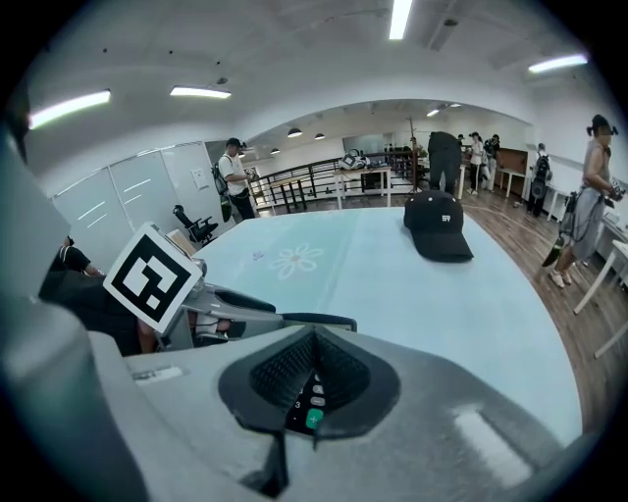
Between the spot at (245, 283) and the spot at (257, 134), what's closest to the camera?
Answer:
the spot at (245, 283)
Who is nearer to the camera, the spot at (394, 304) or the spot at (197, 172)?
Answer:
the spot at (394, 304)
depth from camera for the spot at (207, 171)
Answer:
approx. 279cm
